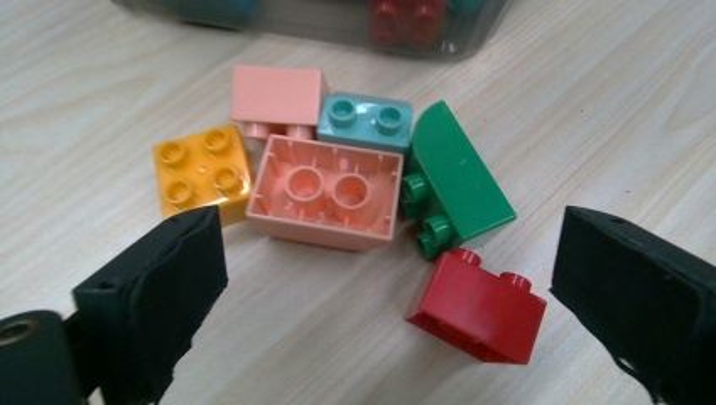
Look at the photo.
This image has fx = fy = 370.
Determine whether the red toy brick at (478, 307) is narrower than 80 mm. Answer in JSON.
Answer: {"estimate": true}
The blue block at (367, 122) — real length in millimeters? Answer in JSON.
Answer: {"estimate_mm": 32}
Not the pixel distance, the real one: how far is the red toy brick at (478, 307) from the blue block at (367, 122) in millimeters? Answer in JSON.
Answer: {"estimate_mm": 70}
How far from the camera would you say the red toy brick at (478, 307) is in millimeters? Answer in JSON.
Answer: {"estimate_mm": 102}
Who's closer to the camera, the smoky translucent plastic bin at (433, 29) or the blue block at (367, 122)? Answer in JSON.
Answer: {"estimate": "blue block"}
